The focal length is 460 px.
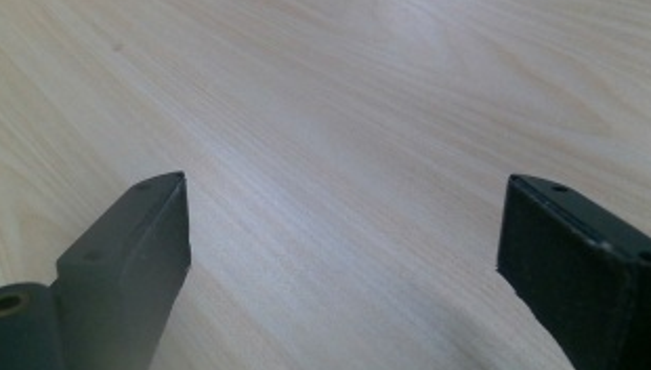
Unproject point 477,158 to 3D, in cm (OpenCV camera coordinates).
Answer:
(5.4, -1.0, 16.6)

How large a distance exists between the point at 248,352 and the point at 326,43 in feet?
0.456

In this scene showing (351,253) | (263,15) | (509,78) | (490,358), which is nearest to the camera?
(490,358)

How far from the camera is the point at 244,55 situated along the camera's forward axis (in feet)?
0.695

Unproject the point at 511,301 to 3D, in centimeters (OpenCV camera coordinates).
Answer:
(5.4, 3.4, 13.7)

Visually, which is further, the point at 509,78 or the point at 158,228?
the point at 509,78

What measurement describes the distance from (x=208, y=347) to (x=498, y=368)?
0.083 metres

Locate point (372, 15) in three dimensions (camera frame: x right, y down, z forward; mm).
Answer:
(22, -81, 217)

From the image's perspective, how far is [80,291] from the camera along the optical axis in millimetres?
65

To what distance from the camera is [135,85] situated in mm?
210

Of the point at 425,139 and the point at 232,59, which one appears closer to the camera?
the point at 425,139

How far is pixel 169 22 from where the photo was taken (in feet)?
0.768

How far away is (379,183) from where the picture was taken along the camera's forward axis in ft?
0.541

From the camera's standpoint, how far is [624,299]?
0.069 m

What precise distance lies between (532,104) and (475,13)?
0.059 metres

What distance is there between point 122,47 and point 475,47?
17.2 centimetres

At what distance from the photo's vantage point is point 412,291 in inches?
5.58

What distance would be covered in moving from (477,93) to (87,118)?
16.9 centimetres

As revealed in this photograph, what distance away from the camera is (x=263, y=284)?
0.148 meters

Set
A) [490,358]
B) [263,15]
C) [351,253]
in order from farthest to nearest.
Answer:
[263,15], [351,253], [490,358]

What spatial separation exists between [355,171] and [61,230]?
0.113 metres

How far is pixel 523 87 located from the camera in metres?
0.182
